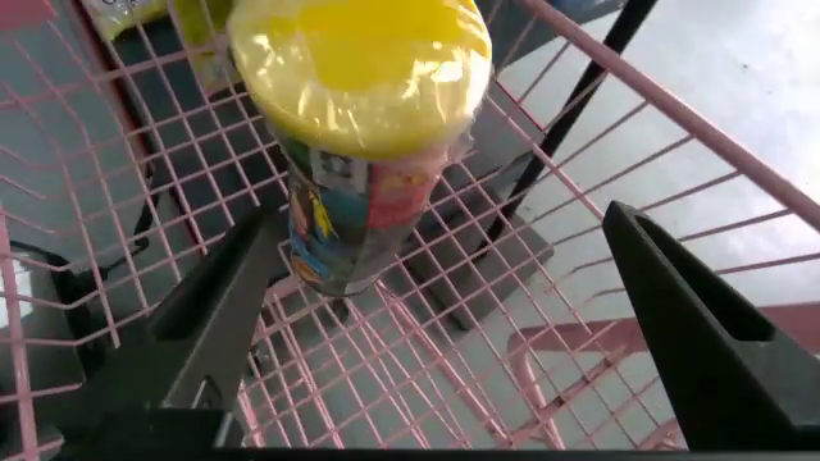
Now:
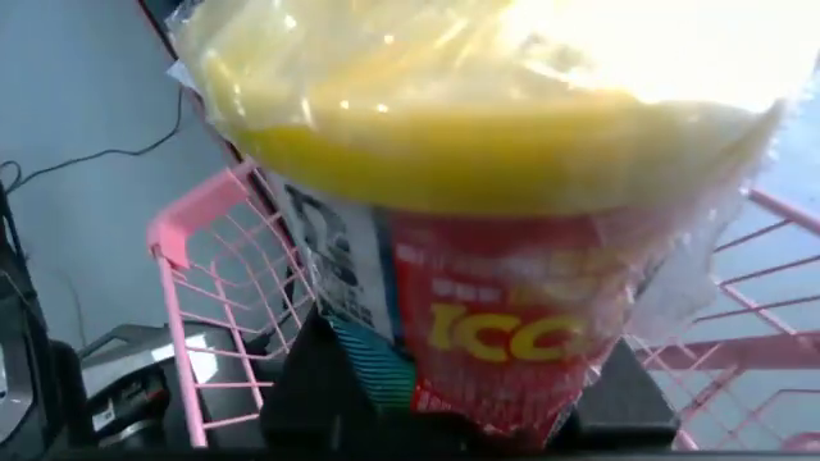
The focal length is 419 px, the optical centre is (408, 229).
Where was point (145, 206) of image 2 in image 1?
out of view
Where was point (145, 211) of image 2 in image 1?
out of view
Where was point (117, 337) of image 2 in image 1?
out of view
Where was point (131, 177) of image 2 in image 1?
out of view
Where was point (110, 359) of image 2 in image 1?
out of view
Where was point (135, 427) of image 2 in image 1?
out of view
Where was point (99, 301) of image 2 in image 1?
out of view
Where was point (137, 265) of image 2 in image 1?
out of view
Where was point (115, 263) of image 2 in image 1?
out of view
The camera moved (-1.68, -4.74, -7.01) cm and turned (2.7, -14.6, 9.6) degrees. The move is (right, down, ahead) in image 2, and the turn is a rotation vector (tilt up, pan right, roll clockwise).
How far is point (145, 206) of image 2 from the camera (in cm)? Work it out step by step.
Match in image 1: out of view, so can't triangulate
Depth ≈ 116.9 cm
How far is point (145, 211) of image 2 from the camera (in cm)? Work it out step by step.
Match in image 1: out of view, so can't triangulate
Depth ≈ 116.1 cm
